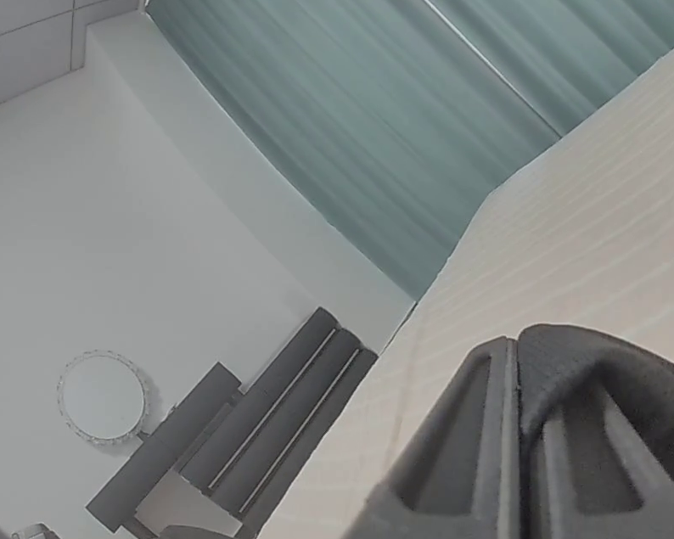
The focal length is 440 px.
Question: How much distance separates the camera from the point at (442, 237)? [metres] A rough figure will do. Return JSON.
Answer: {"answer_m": 2.5}

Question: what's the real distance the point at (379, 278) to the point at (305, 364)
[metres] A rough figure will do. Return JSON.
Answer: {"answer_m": 0.7}

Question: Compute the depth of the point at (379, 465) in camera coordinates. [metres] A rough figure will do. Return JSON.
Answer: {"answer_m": 0.8}

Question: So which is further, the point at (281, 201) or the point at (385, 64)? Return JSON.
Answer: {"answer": "point at (281, 201)"}

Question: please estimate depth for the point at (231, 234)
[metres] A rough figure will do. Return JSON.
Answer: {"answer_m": 2.8}

